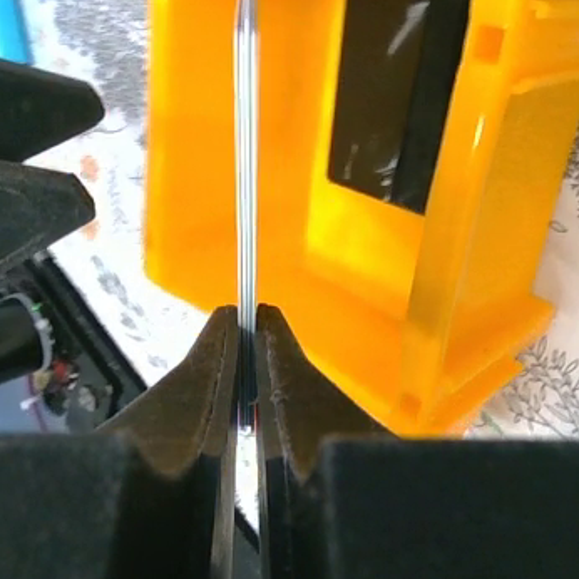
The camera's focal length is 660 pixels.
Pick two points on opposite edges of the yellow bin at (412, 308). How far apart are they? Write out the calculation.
Physical size ≈ 12.9 cm
Edge pixels: (150, 133), (572, 140)
Apparent size = √((572 - 150)² + (140 - 133)²) = 422 px
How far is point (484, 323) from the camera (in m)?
0.188
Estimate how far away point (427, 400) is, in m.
0.161
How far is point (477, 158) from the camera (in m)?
0.136
